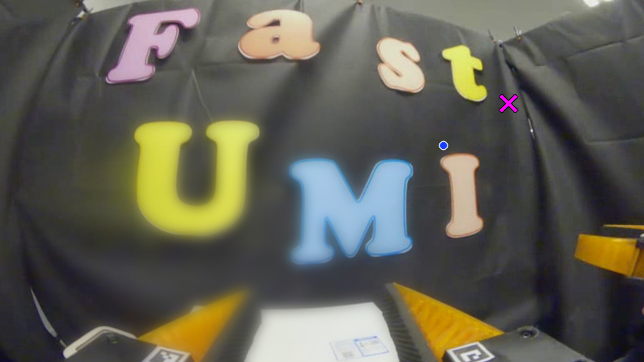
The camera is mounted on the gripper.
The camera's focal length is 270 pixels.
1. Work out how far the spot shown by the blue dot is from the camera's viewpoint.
0.821 m.
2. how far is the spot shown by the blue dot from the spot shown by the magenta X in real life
0.502 m.
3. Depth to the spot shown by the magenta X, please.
0.922 m.
